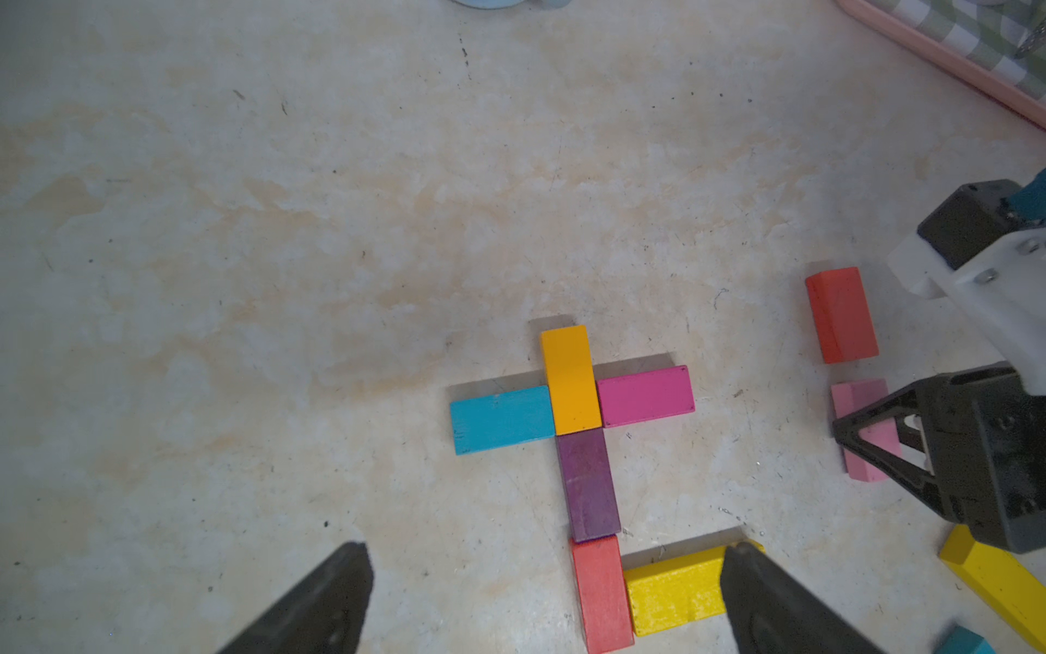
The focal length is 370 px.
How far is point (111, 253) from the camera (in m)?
0.217
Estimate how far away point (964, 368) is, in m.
0.269
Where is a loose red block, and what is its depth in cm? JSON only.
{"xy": [842, 315], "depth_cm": 24.5}
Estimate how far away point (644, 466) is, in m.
0.235
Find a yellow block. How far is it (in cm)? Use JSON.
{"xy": [670, 592], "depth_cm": 21.4}
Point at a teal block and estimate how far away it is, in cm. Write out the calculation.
Pixel: (500, 419)
Endpoints: (453, 429), (552, 411)
Apparent size = sqrt((552 - 453)**2 + (429 - 411)**2) = 101 px
True size ~ 5.9 cm
Depth = focal length * true size / apparent size = 370 * 5.9 / 101 = 21.6 cm
